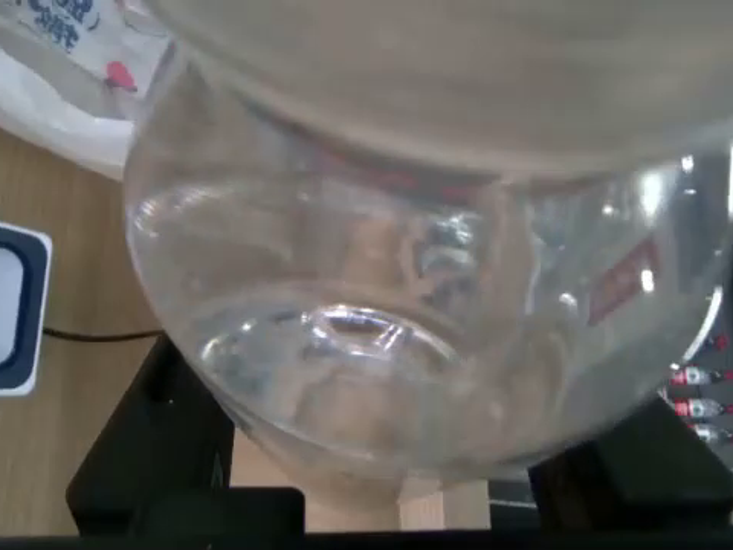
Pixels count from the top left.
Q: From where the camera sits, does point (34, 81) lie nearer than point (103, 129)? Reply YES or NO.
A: YES
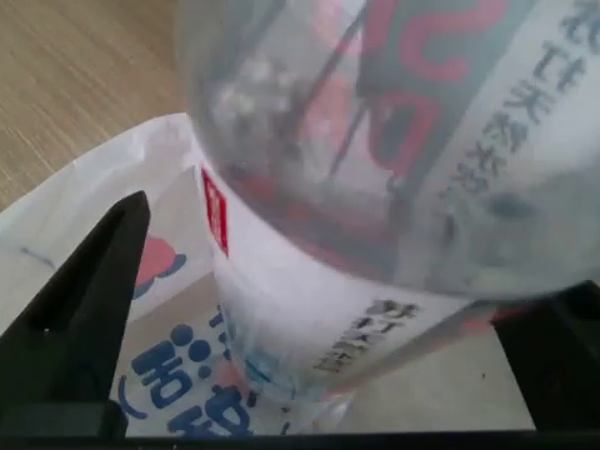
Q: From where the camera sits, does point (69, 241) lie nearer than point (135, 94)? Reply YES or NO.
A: YES
